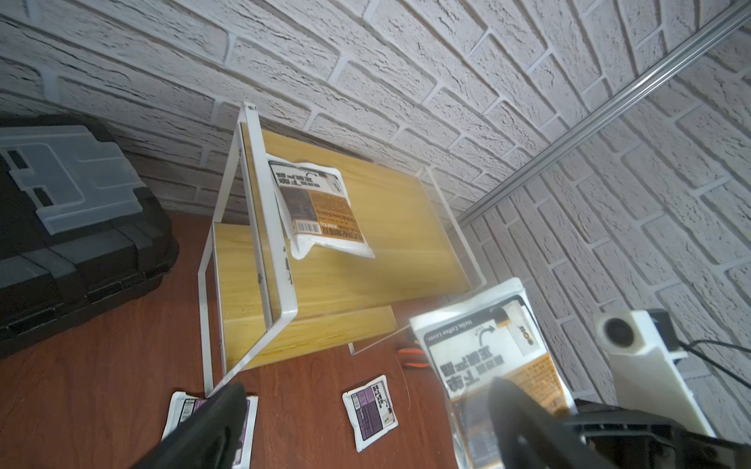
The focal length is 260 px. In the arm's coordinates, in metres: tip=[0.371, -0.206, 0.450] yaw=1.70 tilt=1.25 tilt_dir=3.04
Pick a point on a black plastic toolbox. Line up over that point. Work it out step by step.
Black plastic toolbox: pixel (71, 272)
Going straight down, the gripper lands at: (192, 457)
Error right in the picture ~ -0.185 m
Error up in the picture ~ 0.129 m
Picture right, in the arm's axes = (cos(yaw), sin(yaw)) = (cos(1.70), sin(1.70)) = (-0.129, 0.992)
Picture up, in the arm's axes = (-sin(yaw), cos(yaw)) = (-0.992, -0.129)
Move = error right * picture right + error up * picture up = -0.185 * (-0.129, 0.992) + 0.129 * (-0.992, -0.129) = (-0.104, -0.200) m
Target = tip + move = (0.371, -0.206) + (-0.104, -0.200) = (0.267, -0.406) m
Length of the move = sqrt((-0.104)**2 + (-0.200)**2) = 0.225 m
Already lined up (within 0.02 m)? 0.225 >= 0.02, so no
